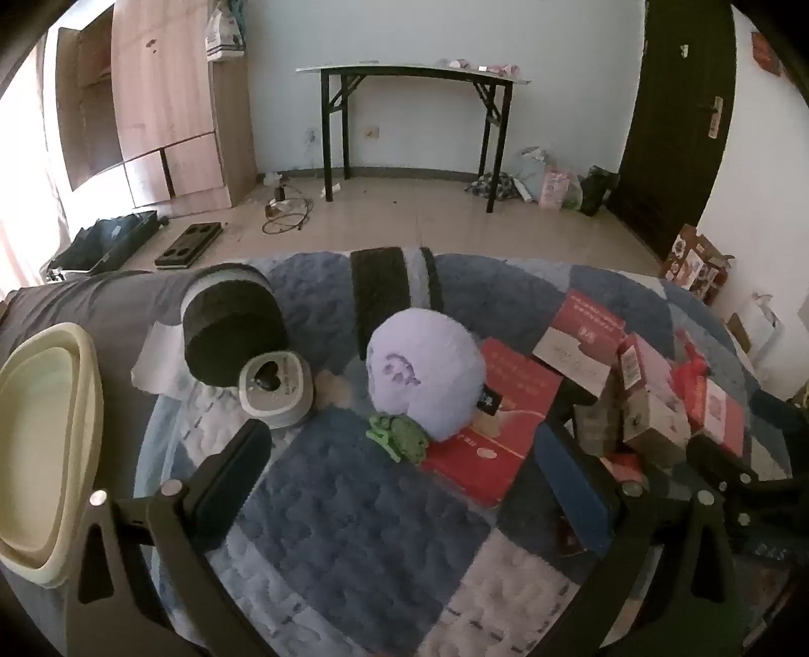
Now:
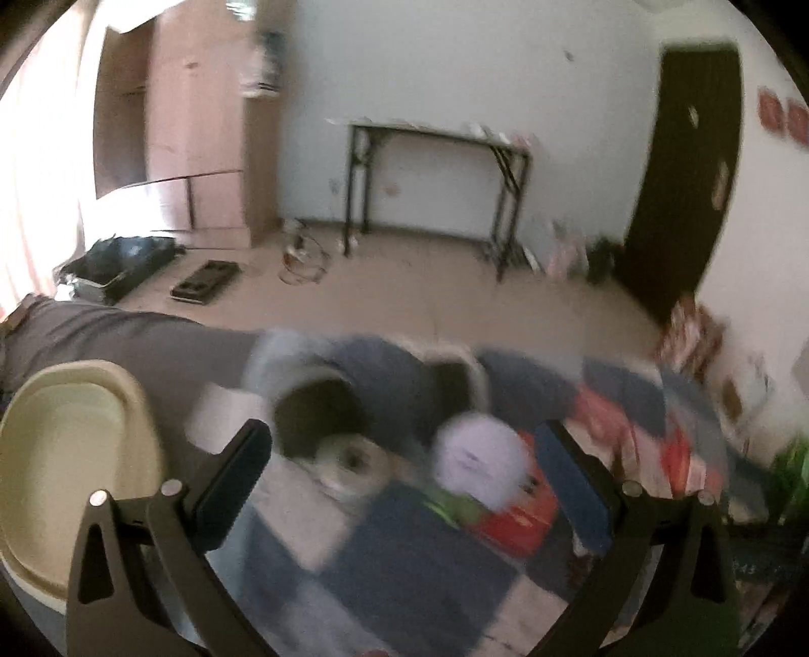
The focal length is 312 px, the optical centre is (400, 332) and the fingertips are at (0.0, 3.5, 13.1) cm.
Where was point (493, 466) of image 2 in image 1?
[434, 374]
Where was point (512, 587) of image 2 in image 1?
[480, 544]
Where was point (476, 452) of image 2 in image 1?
[408, 355]
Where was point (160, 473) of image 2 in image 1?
[97, 421]
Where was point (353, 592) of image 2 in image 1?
[279, 544]
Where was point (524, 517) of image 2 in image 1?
[485, 446]
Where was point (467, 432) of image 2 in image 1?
[397, 330]
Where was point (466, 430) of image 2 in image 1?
[397, 329]
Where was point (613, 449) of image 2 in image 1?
[611, 369]
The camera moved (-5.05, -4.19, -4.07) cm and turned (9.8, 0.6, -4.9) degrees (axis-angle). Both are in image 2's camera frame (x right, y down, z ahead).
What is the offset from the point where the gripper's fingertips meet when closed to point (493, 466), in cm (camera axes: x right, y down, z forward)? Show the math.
In image 1: (434, 374)
Lens distortion: too large to triangulate
Depth by eye ≈ 18.4 cm
Right of the camera ≈ 6.2 cm
Down from the camera ≈ 8.8 cm
Offset = (right, down, depth) - fingertips = (6.2, 8.8, 18.4) - (0.0, 3.5, 13.1) = (6.2, 5.3, 5.3) cm
Would the fingertips close on that exact spot? no
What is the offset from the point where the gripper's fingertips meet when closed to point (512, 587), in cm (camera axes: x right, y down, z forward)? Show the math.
In image 1: (480, 544)
Lens distortion: too large to triangulate
Depth by eye ≈ 15.9 cm
Right of the camera ≈ 8.3 cm
Down from the camera ≈ 18.7 cm
Offset = (right, down, depth) - fingertips = (8.3, 18.7, 15.9) - (0.0, 3.5, 13.1) = (8.3, 15.2, 2.8) cm
Would the fingertips close on that exact spot? no
